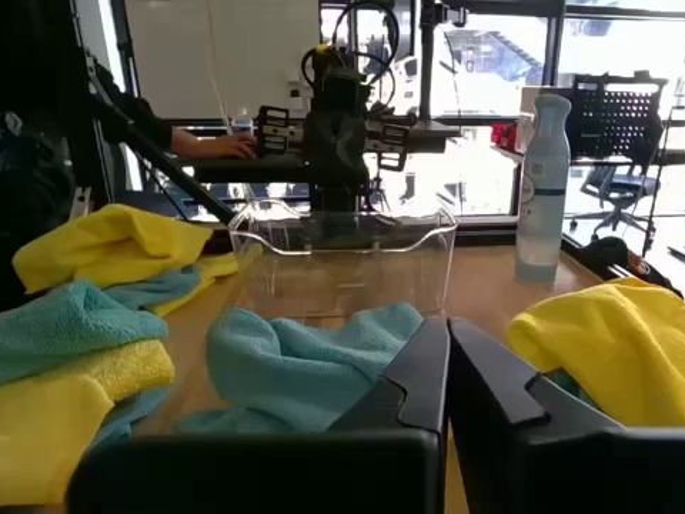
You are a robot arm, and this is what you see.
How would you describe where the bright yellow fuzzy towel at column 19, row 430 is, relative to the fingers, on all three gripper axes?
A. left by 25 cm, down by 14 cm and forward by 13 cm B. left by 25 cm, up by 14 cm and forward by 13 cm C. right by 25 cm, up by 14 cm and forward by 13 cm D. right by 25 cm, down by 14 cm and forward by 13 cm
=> A
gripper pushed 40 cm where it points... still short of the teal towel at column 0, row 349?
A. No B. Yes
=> A
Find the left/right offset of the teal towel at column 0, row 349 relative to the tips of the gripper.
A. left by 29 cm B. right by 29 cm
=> A
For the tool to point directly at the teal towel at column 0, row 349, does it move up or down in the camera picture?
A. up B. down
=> B
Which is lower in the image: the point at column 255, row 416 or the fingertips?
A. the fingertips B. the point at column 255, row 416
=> B
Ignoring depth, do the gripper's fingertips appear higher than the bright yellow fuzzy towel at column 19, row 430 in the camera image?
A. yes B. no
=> A
